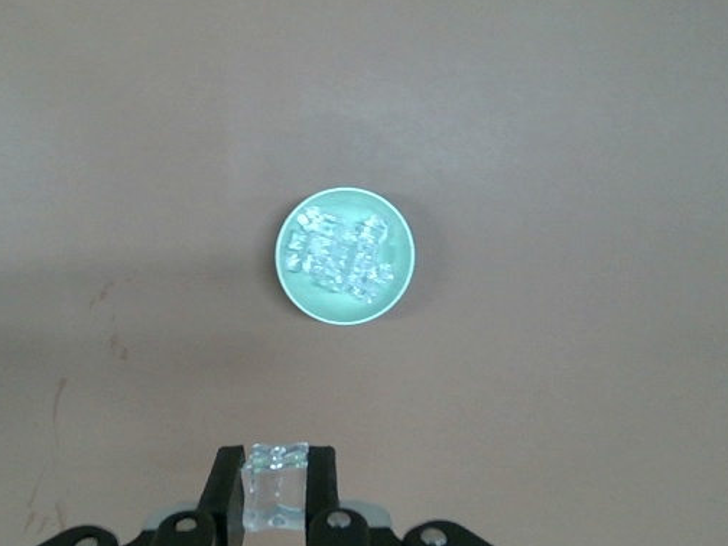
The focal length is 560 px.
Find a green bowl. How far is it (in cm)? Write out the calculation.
Location: (348, 202)
Edge pixels: (275, 256), (413, 256)
Apparent size = 413 - 275 = 138 px
True size ~ 13.7 cm
Depth = focal length * true size / apparent size = 560 * 13.7 / 138 = 55.6 cm
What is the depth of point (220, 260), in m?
0.595
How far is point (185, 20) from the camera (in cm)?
55.9
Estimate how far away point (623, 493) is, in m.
0.633
